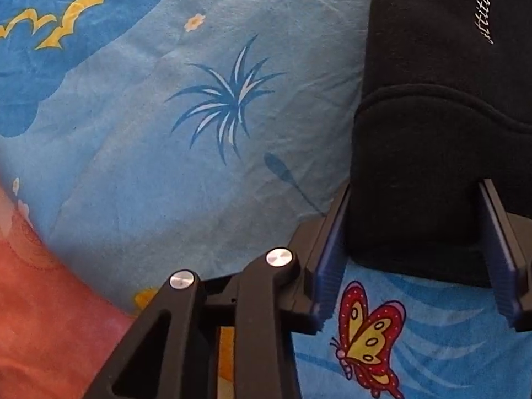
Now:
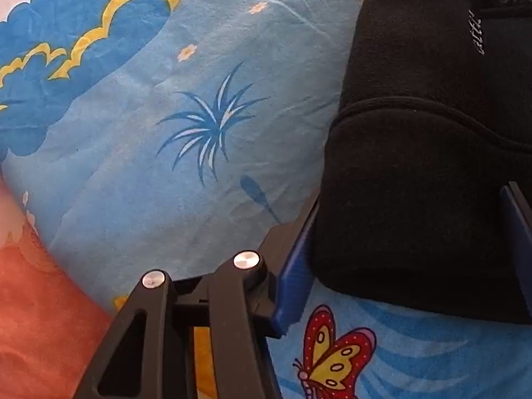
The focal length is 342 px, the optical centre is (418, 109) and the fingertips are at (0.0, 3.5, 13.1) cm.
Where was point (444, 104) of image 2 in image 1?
[467, 94]
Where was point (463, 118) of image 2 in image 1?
[482, 106]
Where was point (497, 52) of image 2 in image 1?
[503, 39]
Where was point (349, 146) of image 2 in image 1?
[386, 130]
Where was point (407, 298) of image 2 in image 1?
[431, 271]
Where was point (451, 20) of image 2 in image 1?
[464, 7]
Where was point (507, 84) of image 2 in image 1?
[514, 70]
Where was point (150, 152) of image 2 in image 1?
[163, 130]
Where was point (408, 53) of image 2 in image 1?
[430, 39]
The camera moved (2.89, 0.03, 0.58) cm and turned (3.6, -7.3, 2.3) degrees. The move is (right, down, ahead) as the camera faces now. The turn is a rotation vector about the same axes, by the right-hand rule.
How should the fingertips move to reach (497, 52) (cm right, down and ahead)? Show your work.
In image 1: (503, 39)
Lens distortion: small
With the camera's turn undone = (503, 39) rotated by (-3.6, 7.3, -2.3) degrees = (547, 54)
Shift in x = 547 − 497 = 50 px
Pixels from centre = 547 − 418 = 129 px
Depth = (focal length × move right − pixels from centre × move ahead) ÷ shift = (342 × 2.89 − 129 × 0.58) ÷ 50 = (988.38 − 74.82) ÷ 50 = 913.56 ÷ 50 = 18.3 cm
Right of the camera ≈ 4.4 cm
Down from the camera ≈ -3.1 cm
Offset = (right, down, depth) − fingertips = (4.4, -3.1, 18.3) − (0.0, 3.5, 13.1) = (4.4, -6.6, 5.2) cm
Is that point where the fingertips would close? no
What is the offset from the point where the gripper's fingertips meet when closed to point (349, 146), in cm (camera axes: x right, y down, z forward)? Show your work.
In image 1: (386, 130)
Lens distortion: small
With the camera's turn undone = (386, 130) rotated by (-3.6, 7.3, -2.3) degrees = (431, 152)
Shift in x = 431 − 349 = 82 px
Pixels from centre = 431 − 418 = 13 px
Depth = (focal length × move right − pixels from centre × move ahead) ÷ shift = (342 × 2.89 − 13 × 0.58) ÷ 82 = (988.38 − 7.54) ÷ 82 = 980.84 ÷ 82 = 12.0 cm
Right of the camera = (x − centre x) × depth ÷ focal length = (349 − 418) × 12.0 ÷ 342 = -2.4 cm
Down from the camera = (y − centre y) × depth ÷ focal length = (146 − 109) × 12.0 ÷ 342 = 1.3 cm
Offset = (right, down, depth) − fingertips = (-2.4, 1.3, 12.0) − (0.0, 3.5, 13.1) = (-2.4, -2.2, -1.1) cm
Is that point where the fingertips would close? no
